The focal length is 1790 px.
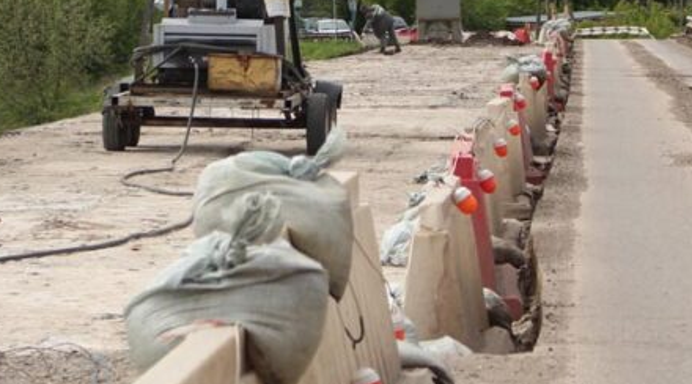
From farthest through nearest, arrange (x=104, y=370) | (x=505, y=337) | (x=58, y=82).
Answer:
(x=58, y=82) → (x=505, y=337) → (x=104, y=370)

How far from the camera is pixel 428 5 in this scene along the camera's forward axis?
248 feet

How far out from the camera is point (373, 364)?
703cm

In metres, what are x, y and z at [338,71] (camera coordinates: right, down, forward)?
(-0.18, -3.07, 45.58)

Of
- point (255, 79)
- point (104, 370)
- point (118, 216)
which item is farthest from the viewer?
point (255, 79)

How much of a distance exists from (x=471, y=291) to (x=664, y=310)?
3.44 feet

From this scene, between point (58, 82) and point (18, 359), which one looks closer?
point (18, 359)

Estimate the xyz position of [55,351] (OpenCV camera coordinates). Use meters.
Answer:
(-1.34, 0.74, 8.23)

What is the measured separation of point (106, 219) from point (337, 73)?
30.9 m

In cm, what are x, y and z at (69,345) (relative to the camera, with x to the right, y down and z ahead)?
(-130, 72, 839)

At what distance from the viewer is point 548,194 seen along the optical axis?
15870mm

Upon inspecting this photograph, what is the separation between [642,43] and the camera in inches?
2803

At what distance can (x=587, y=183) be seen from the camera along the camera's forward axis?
55.0 feet

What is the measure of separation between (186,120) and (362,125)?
5.53m

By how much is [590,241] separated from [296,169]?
690cm

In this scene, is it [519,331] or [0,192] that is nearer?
[519,331]

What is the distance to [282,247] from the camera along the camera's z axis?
517 centimetres

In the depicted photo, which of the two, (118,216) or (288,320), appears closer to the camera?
(288,320)

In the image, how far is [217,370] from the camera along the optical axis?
436cm

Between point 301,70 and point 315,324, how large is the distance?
1616cm

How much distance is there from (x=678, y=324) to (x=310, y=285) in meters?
4.61

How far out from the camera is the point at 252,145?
21.9m

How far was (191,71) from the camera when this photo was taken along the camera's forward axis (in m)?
20.1
